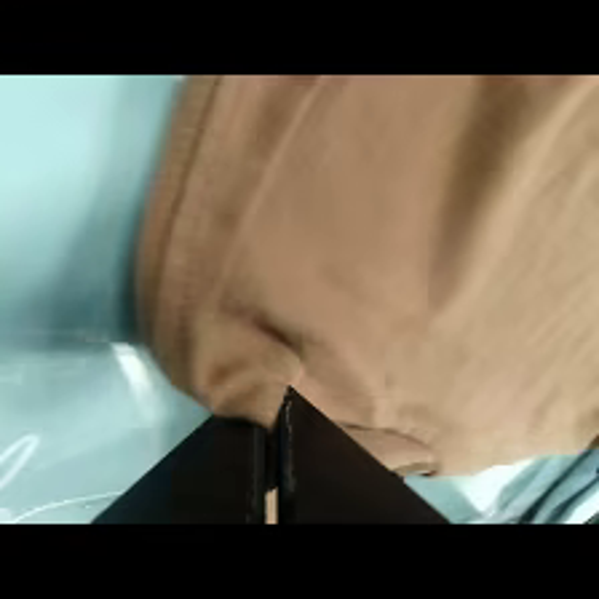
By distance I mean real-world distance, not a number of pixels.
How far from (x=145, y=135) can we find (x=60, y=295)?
0.125 feet

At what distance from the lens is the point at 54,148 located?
112mm

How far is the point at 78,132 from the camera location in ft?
0.370

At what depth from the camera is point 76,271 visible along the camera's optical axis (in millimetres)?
132

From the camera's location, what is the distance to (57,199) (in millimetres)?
119

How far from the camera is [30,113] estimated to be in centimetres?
10.6

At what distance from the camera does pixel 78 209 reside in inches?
4.84

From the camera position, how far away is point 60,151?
0.371 ft

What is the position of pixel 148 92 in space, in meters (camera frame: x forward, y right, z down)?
(0.116, -0.024, -0.039)

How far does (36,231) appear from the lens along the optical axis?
12.0cm

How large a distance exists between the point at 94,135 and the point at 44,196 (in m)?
0.015

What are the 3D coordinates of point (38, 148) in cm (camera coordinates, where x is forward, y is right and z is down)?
(11.0, -4.1, -2.8)

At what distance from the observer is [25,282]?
4.95 inches

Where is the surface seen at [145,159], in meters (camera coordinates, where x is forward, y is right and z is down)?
(0.125, -0.026, -0.029)
